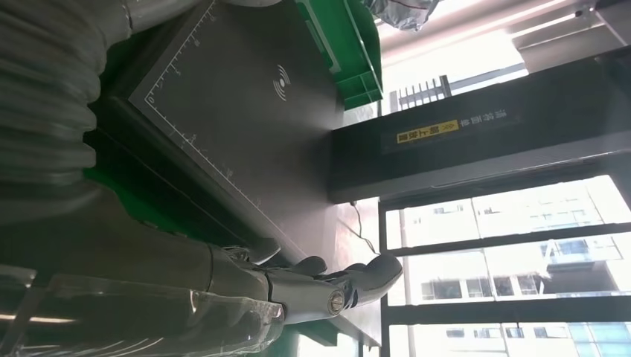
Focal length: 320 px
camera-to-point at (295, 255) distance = 35.5 cm
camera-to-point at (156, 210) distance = 26.6 cm
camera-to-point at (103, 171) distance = 23.5 cm
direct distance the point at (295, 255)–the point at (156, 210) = 15.3 cm
